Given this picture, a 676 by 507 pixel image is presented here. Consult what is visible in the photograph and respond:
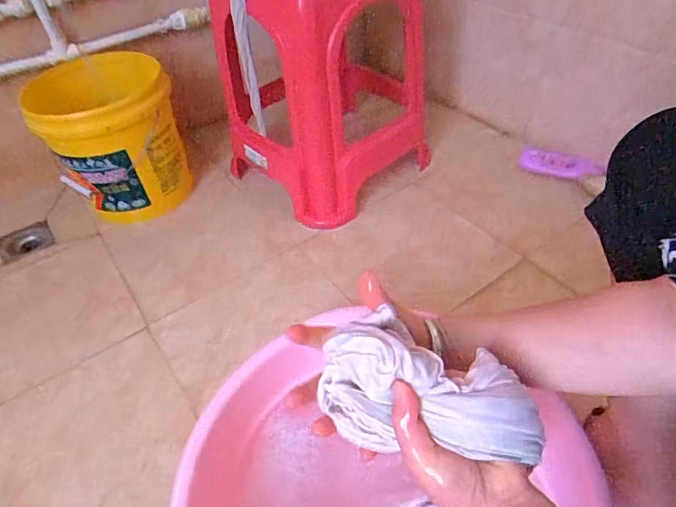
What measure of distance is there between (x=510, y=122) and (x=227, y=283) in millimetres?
804

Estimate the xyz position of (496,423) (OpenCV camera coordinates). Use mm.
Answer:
(101, 108, 289)

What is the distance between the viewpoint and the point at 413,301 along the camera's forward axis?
0.784m

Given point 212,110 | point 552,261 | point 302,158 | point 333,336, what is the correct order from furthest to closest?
point 212,110
point 302,158
point 552,261
point 333,336

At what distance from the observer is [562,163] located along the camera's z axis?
1.011 metres

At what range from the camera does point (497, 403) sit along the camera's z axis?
0.291 m

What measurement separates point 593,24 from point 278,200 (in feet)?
2.417

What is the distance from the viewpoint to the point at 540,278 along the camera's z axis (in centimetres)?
79.4

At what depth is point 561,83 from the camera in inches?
40.44

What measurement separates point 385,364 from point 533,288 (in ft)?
1.859

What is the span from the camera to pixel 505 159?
1078mm

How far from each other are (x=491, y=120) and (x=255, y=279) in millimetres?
784

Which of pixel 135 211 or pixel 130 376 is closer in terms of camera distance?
pixel 130 376

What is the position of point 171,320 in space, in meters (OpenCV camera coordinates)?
(-0.285, 0.115, 0.778)

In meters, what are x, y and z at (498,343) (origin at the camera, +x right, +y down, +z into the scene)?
(0.131, 0.074, 0.372)

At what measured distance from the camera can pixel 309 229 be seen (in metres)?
0.917

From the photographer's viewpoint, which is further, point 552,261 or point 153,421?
point 552,261

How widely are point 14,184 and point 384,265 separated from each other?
35.22 inches

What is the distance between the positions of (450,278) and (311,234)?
0.919 feet

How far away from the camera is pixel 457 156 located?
108.6 cm

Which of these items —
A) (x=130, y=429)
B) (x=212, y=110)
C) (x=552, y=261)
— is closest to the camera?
(x=130, y=429)

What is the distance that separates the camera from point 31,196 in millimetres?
1105

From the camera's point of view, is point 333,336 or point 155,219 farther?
point 155,219
